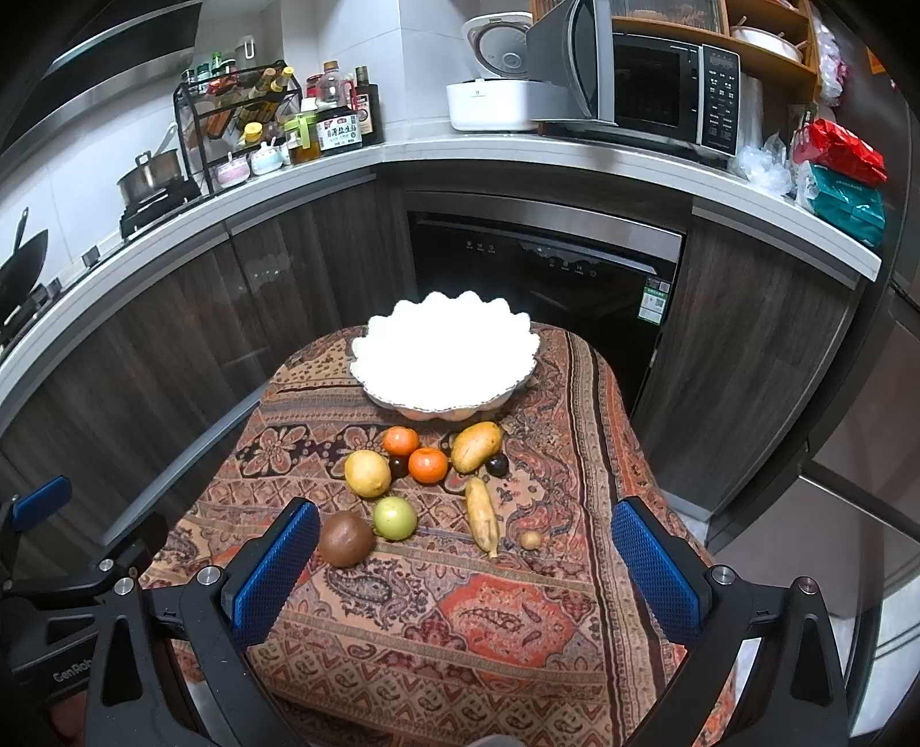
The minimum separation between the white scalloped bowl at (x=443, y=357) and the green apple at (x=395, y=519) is 11cm.
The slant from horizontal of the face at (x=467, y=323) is 41 deg.
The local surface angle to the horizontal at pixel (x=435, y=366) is 3 deg.
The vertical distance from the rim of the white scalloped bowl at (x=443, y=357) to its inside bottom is 6cm.
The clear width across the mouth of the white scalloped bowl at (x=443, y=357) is 26cm.
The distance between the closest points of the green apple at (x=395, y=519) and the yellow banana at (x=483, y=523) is 6cm.
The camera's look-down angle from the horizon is 40 deg.
